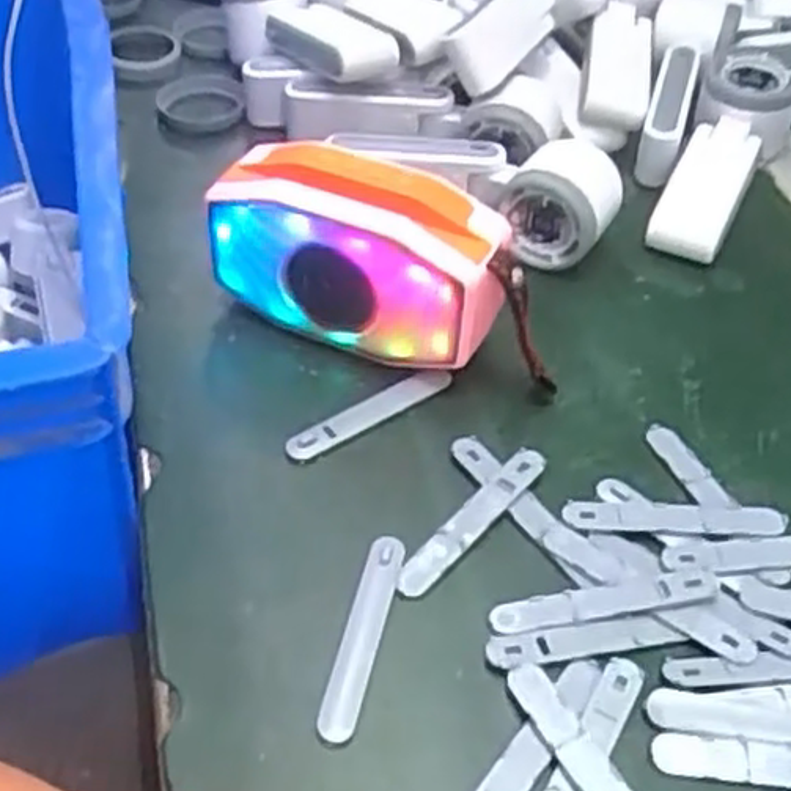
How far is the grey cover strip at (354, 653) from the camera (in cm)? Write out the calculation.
Edges: (390, 536), (329, 745)
True size ~ 8.7 cm
Size in the image = sqrt((390 - 329)**2 + (745 - 536)**2) = 218 px
Focal length ~ 1060 px
Depth = focal length * true size / size in the image = 1060 * 8.7 / 218 = 42.3 cm
